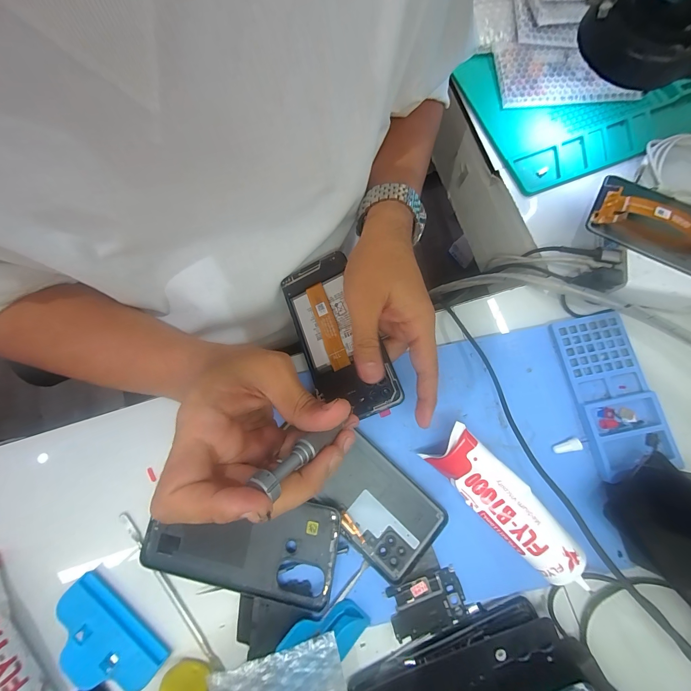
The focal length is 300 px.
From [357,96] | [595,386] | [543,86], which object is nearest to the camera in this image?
[357,96]

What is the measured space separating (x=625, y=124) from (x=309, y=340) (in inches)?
17.45

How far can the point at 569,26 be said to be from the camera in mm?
349

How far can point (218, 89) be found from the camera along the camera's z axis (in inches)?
6.46

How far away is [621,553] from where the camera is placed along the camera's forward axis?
0.869 ft

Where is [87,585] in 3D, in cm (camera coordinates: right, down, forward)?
(-22.2, 20.6, 26.0)

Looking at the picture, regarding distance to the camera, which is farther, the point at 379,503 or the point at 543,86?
the point at 543,86

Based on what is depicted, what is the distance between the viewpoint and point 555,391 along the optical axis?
290 millimetres

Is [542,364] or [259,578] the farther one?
[542,364]

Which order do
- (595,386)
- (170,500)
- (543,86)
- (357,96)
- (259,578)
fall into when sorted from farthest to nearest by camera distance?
(543,86)
(595,386)
(259,578)
(357,96)
(170,500)

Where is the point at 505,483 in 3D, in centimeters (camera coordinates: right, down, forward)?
(13.4, 11.5, 25.3)

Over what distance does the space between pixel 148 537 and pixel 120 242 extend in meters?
0.256

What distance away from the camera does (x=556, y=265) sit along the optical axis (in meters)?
0.324

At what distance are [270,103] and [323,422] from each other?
193mm

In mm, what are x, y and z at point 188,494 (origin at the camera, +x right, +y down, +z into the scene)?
(-74, 70, 142)

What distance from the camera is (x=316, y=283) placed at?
0.988 feet

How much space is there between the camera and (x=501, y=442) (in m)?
0.285

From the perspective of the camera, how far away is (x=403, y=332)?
250 millimetres

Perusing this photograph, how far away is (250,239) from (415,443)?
0.242 meters

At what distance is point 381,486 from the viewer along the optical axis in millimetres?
275

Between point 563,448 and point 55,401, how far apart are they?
57.18 inches

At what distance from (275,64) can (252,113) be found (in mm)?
28

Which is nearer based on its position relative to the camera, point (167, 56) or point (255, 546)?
point (167, 56)
